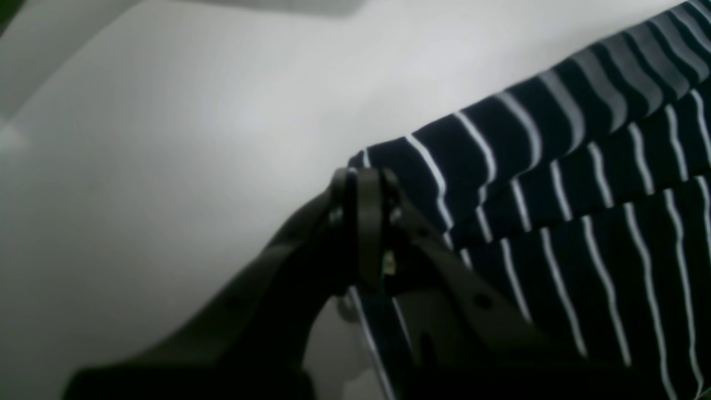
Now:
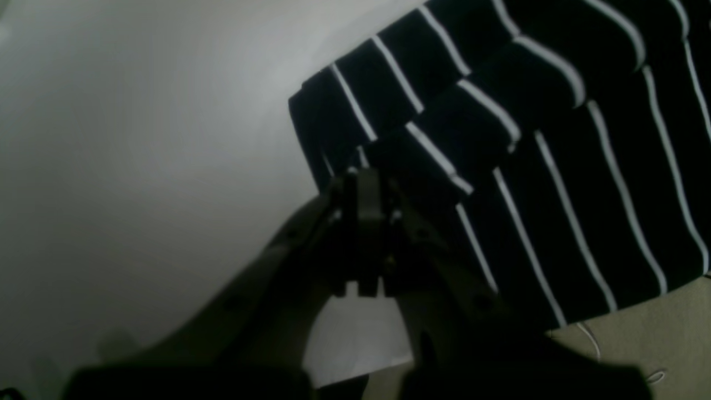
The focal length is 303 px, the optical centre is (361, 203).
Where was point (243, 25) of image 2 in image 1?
[285, 206]
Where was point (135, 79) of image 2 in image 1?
[171, 226]
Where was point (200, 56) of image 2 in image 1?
[240, 221]
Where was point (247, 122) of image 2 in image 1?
hidden
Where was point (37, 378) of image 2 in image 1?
out of view
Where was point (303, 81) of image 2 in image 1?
hidden
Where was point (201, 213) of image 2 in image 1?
hidden
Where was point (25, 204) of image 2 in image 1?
[14, 315]
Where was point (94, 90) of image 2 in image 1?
[125, 226]
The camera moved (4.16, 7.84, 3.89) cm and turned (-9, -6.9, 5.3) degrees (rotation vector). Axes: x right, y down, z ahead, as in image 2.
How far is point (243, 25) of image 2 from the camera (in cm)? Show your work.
Match in image 1: (285, 206)
Lens distortion: small
Without the rotation = (285, 206) rotated by (9, 6.9, -5.3) degrees = (321, 164)
Shift in y = 164 - 25 = 139 px
Pixels from centre = 164 - 203 = -39 px
Depth = (focal length × move down - pixels from centre × move ahead) / shift = (303 × 7.84 - (-39) × 3.89) / 139 = (2375.52 - (-151.71)) / 139 = 2527.23 / 139 = 18.2 cm
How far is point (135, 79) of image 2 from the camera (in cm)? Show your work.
Match in image 1: (171, 226)
Lens distortion: small
Without the rotation = (171, 226) rotated by (9, 6.9, -5.3) degrees = (220, 193)
Shift in y = 193 - 79 = 114 px
Pixels from centre = 193 - 203 = -10 px
Depth = (focal length × move down - pixels from centre × move ahead) / shift = (303 × 7.84 - (-10) × 3.89) / 114 = (2375.52 - (-38.9)) / 114 = 2414.42 / 114 = 21.2 cm
